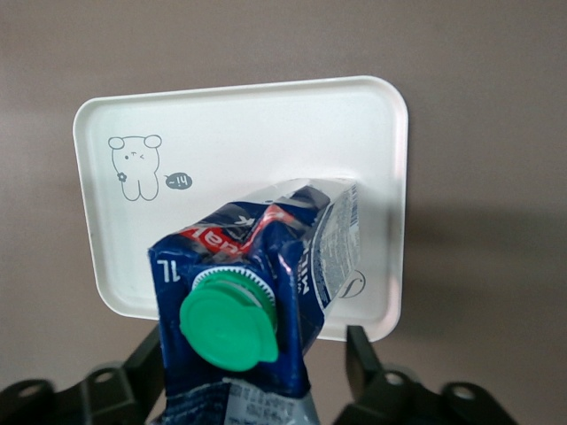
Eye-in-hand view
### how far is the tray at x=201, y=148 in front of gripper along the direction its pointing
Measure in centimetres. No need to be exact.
Approx. 16 cm.

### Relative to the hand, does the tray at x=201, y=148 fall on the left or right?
Left, no doubt.

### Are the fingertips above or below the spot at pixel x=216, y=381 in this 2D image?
The fingertips appear above the spot at pixel x=216, y=381 in the 2D image.

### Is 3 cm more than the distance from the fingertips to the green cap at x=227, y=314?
no

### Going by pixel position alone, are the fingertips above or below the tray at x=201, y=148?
The fingertips appear below the tray at x=201, y=148 in the photo.

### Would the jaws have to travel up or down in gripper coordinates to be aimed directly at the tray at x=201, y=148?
It's up.

